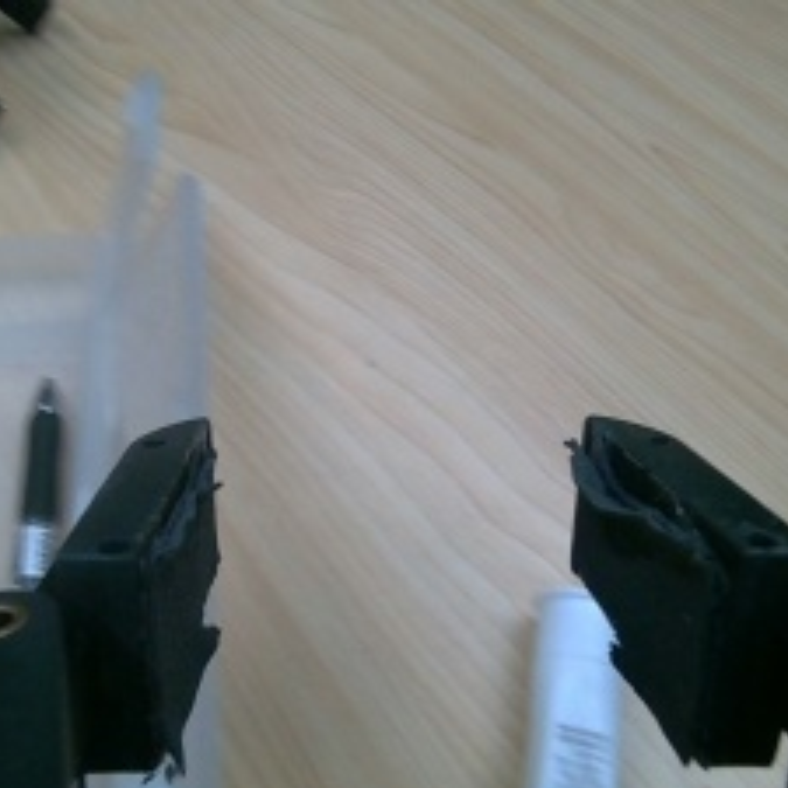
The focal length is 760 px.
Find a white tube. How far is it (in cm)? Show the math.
Pixel: (569, 726)
Edge pixels: (530, 713), (617, 716)
Size in pixels = sqrt((617 - 530)^2 + (716 - 713)^2) = 87 px
Real size: about 2.1 cm
Distance = focal length * real size / size in pixels = 760 * 2.1 / 87 = 18.3 cm
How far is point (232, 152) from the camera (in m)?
0.337
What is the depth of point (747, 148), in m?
0.349
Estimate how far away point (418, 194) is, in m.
0.326
